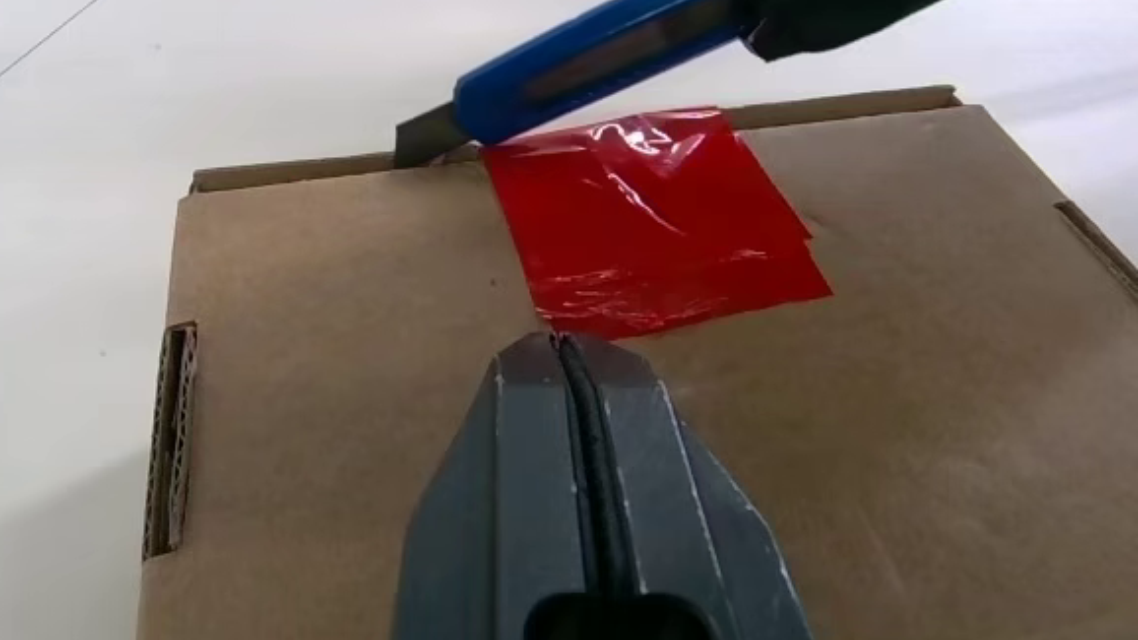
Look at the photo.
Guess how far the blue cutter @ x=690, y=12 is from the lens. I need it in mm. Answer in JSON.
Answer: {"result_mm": 123}
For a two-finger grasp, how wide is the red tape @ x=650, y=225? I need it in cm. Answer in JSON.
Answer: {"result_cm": 4.6}
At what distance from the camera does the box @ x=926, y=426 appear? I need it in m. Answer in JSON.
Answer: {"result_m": 0.104}
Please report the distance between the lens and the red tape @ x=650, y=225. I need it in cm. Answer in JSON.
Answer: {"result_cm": 12.8}
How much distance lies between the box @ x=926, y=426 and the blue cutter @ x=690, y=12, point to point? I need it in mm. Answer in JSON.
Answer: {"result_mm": 72}
